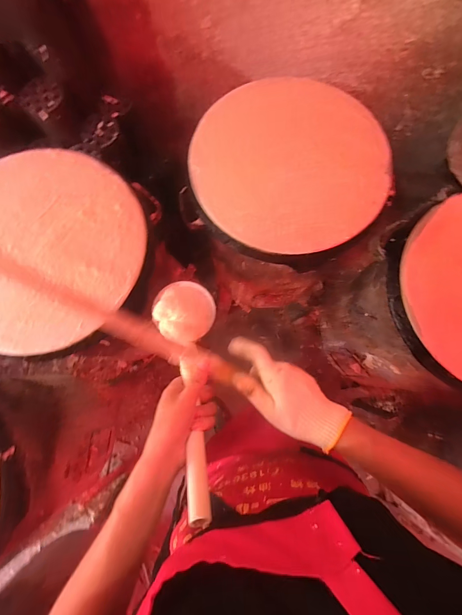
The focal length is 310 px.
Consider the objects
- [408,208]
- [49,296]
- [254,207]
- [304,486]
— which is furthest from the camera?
[408,208]

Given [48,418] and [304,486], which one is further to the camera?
[48,418]

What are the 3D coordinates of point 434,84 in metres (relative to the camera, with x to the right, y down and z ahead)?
(0.640, -0.702, 0.979)

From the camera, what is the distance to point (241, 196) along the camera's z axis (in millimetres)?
576

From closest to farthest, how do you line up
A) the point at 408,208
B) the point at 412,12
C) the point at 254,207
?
the point at 254,207
the point at 412,12
the point at 408,208

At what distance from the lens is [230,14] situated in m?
0.864

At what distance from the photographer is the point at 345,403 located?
4.147 feet

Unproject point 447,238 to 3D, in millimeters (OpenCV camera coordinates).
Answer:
(387, -123, 556)

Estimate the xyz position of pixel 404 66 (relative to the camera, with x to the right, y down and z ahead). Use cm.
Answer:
(51.8, -72.0, 92.9)

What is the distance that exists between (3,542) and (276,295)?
2.419 feet

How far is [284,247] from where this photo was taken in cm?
55.5

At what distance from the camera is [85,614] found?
270 millimetres

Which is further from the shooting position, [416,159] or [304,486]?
[416,159]

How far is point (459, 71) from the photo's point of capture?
915 mm

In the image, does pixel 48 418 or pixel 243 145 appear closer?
pixel 243 145

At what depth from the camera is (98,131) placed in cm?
80.3

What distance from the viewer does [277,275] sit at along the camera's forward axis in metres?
0.693

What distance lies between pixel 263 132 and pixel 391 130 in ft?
2.760

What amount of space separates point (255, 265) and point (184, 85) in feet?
2.670

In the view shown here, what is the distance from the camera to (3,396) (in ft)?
1.926

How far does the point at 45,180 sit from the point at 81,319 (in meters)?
0.277

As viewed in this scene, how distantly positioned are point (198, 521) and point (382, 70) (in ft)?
4.056

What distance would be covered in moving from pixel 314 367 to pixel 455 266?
0.802 meters
